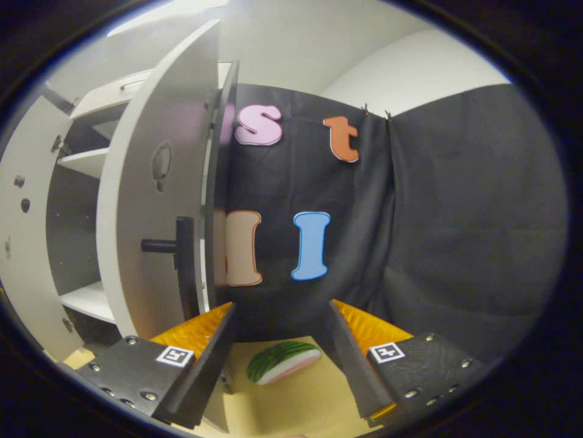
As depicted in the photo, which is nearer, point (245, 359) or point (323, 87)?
point (245, 359)

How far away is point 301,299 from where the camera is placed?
30.27 inches

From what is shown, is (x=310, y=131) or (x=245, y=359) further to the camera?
(x=310, y=131)

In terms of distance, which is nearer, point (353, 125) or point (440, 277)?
point (440, 277)

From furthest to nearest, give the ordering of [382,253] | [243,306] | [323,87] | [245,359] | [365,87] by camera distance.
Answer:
[323,87], [365,87], [382,253], [243,306], [245,359]

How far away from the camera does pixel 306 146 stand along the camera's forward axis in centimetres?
77.4

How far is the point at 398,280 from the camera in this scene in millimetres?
779

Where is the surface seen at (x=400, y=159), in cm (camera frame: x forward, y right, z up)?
(86.2, 57.4, 35.2)

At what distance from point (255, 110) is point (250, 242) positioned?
635 mm

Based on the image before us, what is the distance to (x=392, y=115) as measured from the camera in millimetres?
994

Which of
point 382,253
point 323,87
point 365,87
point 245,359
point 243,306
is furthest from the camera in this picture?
point 323,87

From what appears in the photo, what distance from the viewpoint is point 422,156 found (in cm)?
74.0

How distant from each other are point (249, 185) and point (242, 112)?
0.376 m

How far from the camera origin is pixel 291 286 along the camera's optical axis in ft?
2.478

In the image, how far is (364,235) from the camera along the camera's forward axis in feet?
2.707

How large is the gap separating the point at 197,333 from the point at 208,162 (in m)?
0.309

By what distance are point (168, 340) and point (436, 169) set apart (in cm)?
99.6

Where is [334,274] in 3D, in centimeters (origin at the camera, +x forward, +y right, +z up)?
(80.7, 19.3, -27.2)

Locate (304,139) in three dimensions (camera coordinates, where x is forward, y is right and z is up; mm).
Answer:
(774, 61, 391)

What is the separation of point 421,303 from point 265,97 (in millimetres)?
1276

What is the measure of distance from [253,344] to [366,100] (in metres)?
1.974

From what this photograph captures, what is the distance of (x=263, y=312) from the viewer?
721mm

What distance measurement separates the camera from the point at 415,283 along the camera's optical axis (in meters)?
0.695
